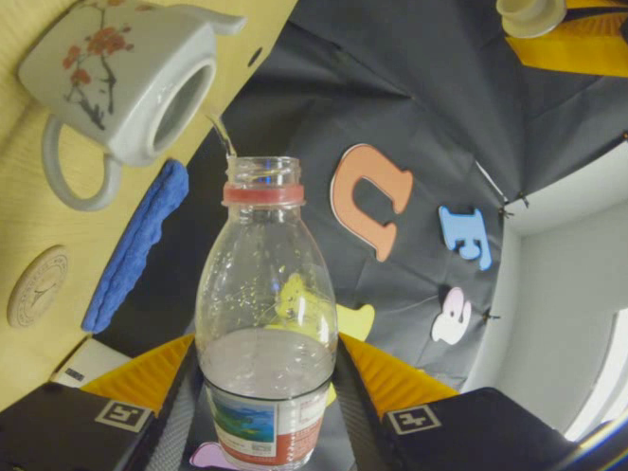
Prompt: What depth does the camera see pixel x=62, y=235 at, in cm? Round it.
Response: 22

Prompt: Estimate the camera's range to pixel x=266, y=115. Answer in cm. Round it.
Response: 78

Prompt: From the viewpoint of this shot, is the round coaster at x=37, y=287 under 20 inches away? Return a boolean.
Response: true

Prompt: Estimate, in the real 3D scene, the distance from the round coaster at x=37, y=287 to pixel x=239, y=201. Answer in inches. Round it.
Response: 10

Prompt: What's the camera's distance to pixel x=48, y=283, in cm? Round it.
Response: 21

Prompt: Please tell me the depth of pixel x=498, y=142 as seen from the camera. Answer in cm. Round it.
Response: 111

